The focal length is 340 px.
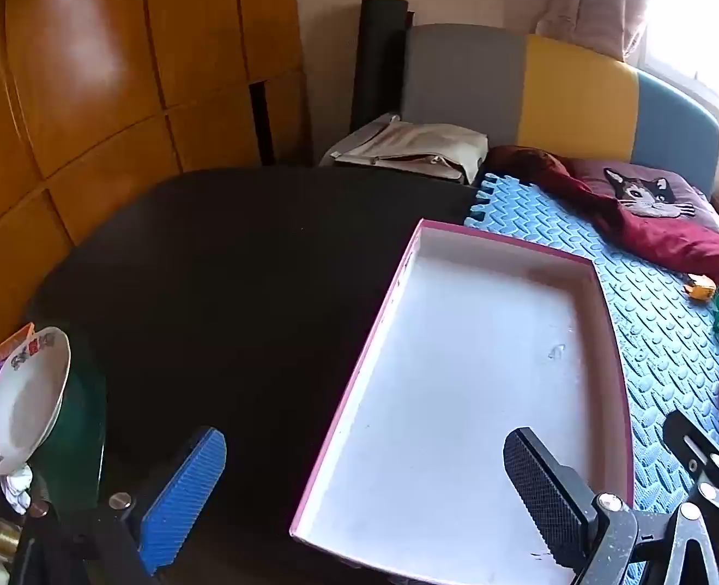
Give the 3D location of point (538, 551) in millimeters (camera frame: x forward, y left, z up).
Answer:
(129, -105, -146)

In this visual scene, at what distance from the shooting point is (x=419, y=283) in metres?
0.301

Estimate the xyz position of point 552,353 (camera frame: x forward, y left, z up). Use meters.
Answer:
(0.235, -0.156, -0.046)

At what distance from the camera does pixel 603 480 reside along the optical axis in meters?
0.153

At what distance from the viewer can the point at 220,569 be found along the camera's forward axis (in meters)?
0.150

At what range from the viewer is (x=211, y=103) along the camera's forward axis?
834 millimetres

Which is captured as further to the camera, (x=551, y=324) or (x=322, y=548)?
(x=551, y=324)

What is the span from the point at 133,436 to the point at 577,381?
376 mm

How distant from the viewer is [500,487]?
164 millimetres

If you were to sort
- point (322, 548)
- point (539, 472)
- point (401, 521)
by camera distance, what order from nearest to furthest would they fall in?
1. point (539, 472)
2. point (322, 548)
3. point (401, 521)

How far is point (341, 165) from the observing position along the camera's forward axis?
2.181 ft

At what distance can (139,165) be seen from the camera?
0.674 m

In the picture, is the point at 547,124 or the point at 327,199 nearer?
the point at 327,199

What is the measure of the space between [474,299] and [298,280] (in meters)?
0.181

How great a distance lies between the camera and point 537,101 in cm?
78.0

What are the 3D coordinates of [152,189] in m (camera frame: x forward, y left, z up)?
(0.666, 0.491, 0.260)

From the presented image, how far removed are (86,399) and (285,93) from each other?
4.176 feet

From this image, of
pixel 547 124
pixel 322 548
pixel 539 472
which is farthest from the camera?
pixel 547 124

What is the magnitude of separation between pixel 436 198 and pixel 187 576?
0.515m

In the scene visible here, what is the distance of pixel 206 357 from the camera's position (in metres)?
0.287

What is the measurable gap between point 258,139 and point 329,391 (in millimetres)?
1131

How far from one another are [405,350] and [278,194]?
38.4 cm
